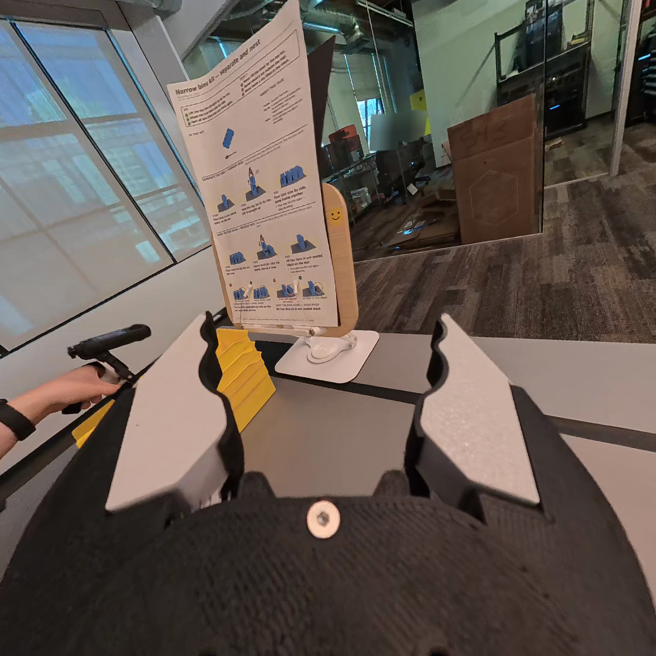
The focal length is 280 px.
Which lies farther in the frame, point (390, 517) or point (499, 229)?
point (499, 229)

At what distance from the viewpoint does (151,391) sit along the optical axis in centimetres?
8.3

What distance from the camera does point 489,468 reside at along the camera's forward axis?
62 millimetres

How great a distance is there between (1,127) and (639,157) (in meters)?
5.660

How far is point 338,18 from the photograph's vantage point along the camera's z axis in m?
4.156

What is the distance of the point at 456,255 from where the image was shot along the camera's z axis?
2.441 m

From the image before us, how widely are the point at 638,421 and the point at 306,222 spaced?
48.3 centimetres

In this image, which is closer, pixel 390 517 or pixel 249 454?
pixel 390 517

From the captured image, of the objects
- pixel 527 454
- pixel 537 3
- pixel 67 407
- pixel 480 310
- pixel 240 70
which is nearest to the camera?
pixel 527 454

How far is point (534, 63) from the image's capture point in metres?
4.352

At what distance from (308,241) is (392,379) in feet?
0.925

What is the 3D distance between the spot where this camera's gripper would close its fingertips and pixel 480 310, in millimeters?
1829

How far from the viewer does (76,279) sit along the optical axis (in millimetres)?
2447

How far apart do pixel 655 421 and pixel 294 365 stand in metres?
0.555

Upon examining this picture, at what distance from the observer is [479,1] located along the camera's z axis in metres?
4.267

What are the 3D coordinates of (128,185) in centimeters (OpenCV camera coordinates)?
(-199.5, -142.5, 274.9)

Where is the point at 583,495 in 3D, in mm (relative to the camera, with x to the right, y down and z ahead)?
(53, 35, 57)

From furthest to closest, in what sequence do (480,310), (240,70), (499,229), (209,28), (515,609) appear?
(209,28) > (499,229) > (480,310) > (240,70) > (515,609)

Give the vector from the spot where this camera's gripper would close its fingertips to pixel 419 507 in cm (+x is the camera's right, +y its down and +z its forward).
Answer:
(1.9, 4.7, -10.1)

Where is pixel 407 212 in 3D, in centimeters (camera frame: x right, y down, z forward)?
(125.3, -182.4, 434.0)

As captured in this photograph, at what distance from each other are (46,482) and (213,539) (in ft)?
2.887

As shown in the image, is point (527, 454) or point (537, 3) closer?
point (527, 454)

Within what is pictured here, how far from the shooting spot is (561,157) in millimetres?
3672

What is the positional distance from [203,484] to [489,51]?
22.875 ft

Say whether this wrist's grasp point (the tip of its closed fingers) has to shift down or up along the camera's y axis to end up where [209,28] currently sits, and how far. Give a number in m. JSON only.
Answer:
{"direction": "up", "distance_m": 2.692}

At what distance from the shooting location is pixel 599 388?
0.359m

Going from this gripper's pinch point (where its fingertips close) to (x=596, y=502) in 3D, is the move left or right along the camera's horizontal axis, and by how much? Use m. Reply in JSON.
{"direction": "right", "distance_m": 0.056}
